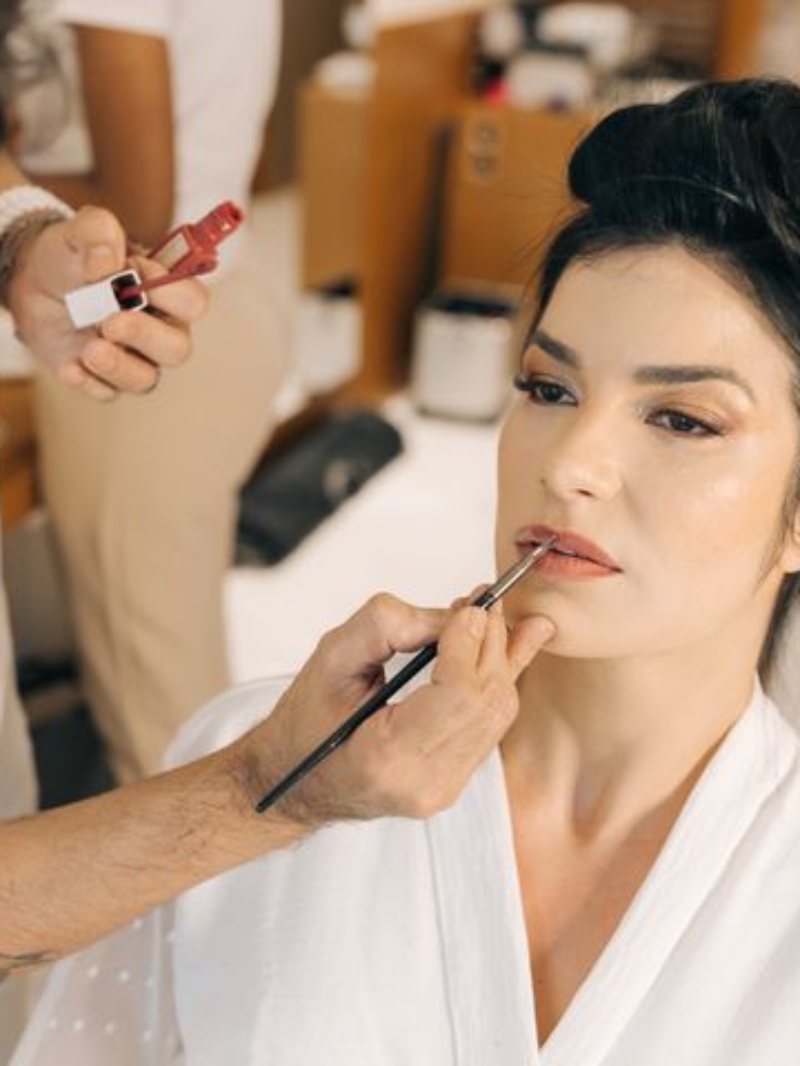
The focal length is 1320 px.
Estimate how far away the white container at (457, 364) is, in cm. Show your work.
Opposite edges: (464, 289), (464, 423)
Real size ~ 28.9 cm
Size in the image = 423 - 289 = 134 px
Depth = focal length * real size / size in the image = 1320 * 28.9 / 134 = 284.7 cm
